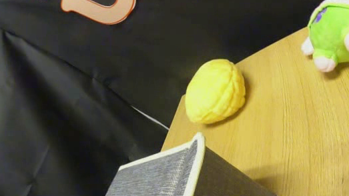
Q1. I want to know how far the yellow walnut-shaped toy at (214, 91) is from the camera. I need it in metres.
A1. I'd estimate 0.472 metres.

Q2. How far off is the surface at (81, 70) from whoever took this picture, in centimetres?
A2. 112.0 centimetres.

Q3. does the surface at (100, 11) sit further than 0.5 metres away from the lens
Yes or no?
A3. Yes.

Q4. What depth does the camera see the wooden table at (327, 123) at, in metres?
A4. 0.262 metres or so.

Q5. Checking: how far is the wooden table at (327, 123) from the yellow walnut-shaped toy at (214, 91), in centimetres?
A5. roughly 25.4 centimetres

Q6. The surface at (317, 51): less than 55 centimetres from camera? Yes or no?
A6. Yes.

